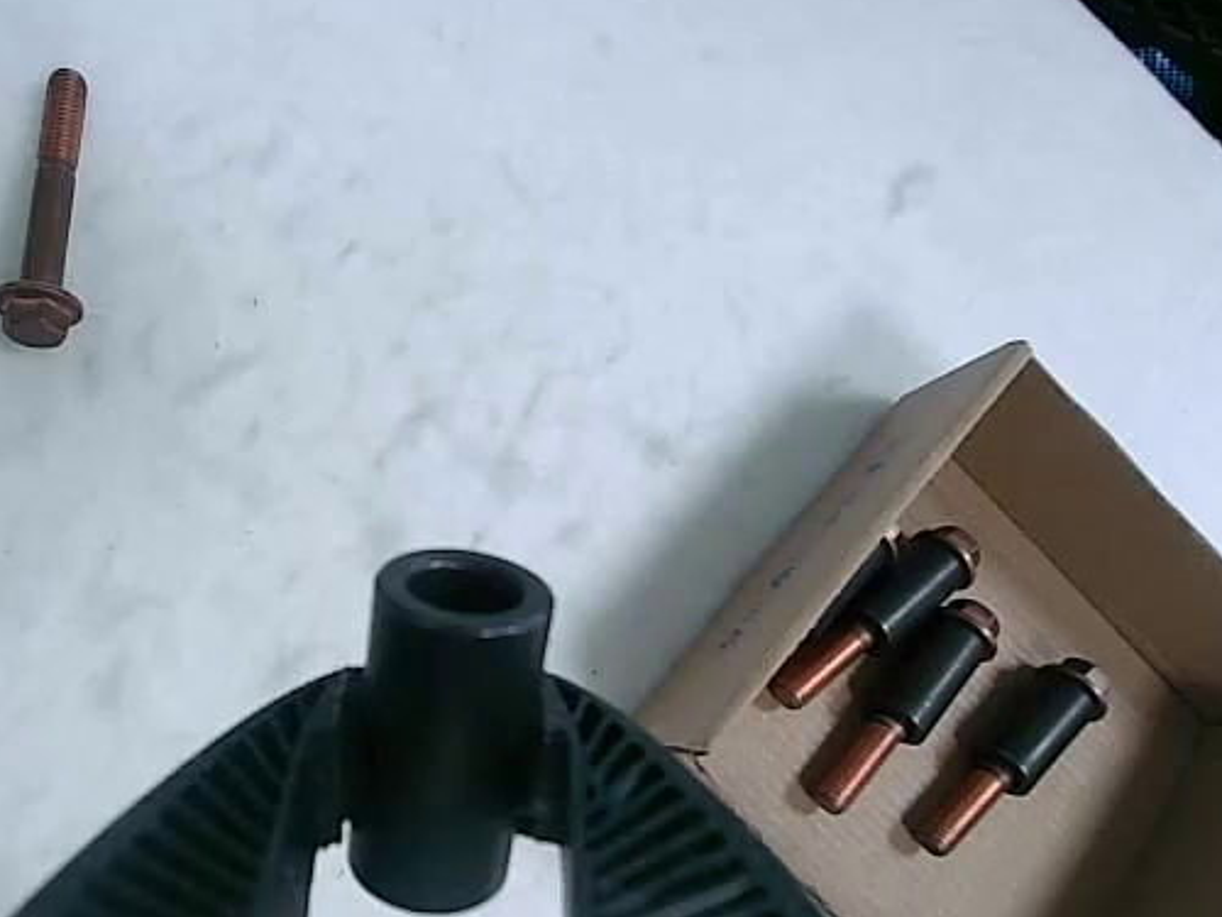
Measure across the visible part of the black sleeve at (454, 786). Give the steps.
Actual span ≈ 4.3 cm
Endpoints: (454, 551), (454, 913)
Span in the image = 913 - 551 = 362 px
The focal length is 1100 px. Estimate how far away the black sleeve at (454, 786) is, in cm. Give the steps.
Depth = focal length · actual span / span in the image = 1100 · 4.3 / 362 = 13.1 cm
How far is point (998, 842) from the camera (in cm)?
31.1
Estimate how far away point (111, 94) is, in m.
0.29
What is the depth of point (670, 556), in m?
0.31
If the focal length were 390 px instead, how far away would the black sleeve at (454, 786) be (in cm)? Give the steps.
Depth = focal length · actual span / span in the image = 390 · 4.3 / 362 = 4.6 cm
